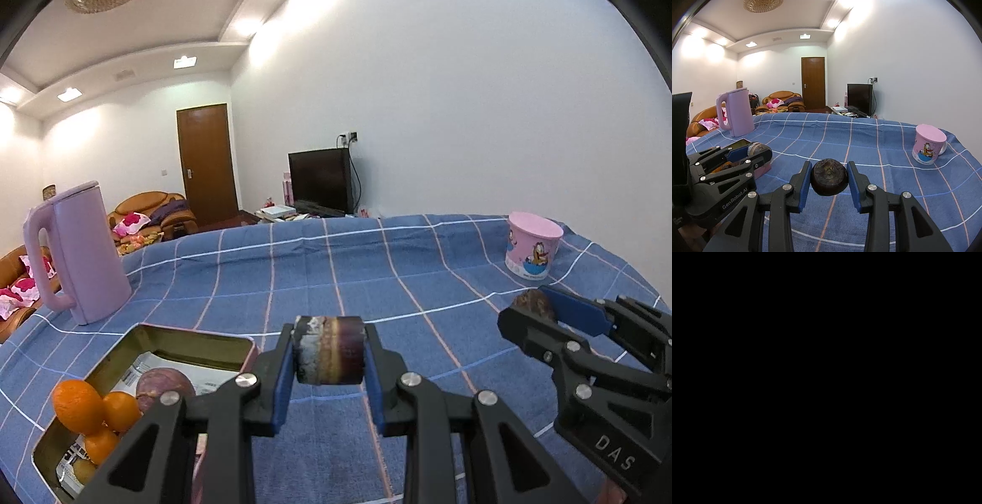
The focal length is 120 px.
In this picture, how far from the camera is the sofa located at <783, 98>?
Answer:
142 inches.
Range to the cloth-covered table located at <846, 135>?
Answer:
15 inches.
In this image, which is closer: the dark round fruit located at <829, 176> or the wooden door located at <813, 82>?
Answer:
The dark round fruit.
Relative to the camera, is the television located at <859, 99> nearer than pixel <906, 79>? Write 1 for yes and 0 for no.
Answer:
0
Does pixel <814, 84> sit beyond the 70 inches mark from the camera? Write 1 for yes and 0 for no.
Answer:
1
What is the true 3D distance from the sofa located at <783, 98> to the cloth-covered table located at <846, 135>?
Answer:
148 inches.
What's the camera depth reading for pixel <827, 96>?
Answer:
173 inches.
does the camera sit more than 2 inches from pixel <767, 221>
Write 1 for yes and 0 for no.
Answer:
1
